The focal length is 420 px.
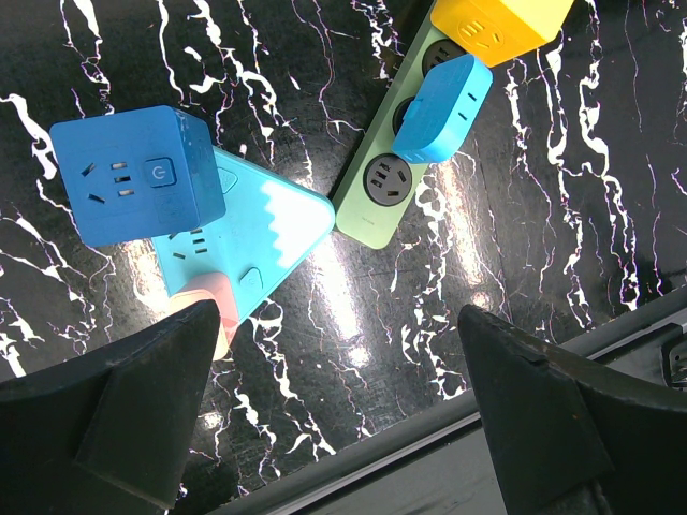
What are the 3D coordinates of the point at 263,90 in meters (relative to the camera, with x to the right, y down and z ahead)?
(-0.057, -0.119, 0.290)

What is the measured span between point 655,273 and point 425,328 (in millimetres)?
259

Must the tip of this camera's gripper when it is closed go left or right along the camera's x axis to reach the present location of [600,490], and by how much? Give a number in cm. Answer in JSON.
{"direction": "right", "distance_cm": 4.6}

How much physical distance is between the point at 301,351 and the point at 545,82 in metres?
0.30

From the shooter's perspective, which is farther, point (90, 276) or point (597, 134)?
point (597, 134)

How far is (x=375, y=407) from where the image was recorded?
1.173 ft

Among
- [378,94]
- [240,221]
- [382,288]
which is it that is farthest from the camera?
[382,288]

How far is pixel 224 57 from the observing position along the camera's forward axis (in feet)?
0.92

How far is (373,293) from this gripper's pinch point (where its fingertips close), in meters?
0.19

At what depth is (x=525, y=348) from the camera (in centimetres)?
10.2

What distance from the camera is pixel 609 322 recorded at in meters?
0.42

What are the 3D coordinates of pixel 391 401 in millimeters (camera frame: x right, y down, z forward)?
(40, 121, 361)

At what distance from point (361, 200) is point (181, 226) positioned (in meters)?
0.13

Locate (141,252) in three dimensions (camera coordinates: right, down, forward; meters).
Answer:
(-0.140, -0.006, 0.286)

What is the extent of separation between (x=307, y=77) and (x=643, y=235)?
355 millimetres

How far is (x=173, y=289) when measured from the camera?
0.27 m

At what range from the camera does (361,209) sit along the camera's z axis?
293 millimetres

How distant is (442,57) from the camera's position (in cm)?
28.9

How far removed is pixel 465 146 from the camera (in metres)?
0.34

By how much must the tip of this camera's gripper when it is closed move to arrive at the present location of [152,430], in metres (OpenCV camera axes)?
(-0.044, 0.021, -0.051)

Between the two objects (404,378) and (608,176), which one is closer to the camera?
(404,378)

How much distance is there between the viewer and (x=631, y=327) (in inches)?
16.96

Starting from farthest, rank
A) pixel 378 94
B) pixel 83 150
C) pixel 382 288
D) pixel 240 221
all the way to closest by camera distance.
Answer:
pixel 382 288 → pixel 378 94 → pixel 240 221 → pixel 83 150

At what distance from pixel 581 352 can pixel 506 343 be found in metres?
0.37

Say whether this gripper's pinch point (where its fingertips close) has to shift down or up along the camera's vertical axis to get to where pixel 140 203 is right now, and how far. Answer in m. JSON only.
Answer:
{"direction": "up", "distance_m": 0.047}

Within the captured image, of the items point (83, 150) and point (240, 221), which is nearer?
point (83, 150)

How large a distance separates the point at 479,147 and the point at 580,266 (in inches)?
6.19
